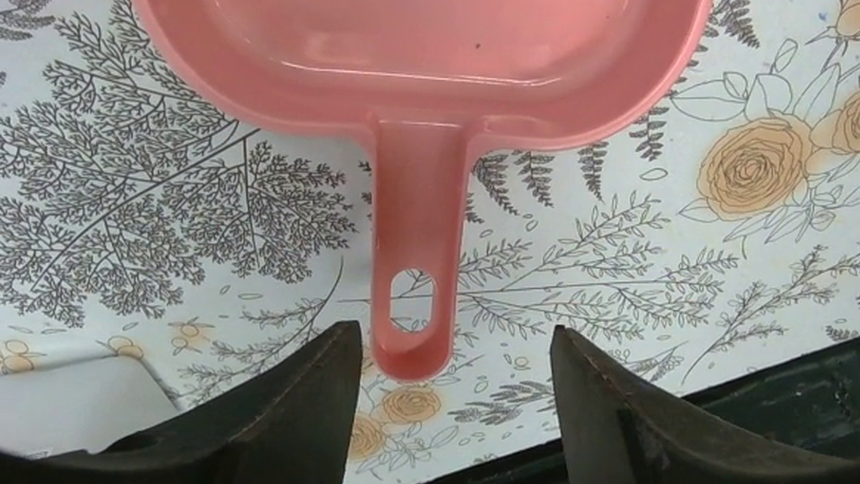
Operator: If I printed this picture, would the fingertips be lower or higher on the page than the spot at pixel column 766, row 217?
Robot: In the picture, the fingertips appear lower than the spot at pixel column 766, row 217.
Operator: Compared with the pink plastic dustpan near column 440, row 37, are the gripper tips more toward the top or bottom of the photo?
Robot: The gripper tips are nearer the bottom of the photo than the pink plastic dustpan near column 440, row 37.
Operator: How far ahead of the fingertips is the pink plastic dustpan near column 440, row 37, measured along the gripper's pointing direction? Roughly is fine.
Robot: The pink plastic dustpan near column 440, row 37: 0.08 m.
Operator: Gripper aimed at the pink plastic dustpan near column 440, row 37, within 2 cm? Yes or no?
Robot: no
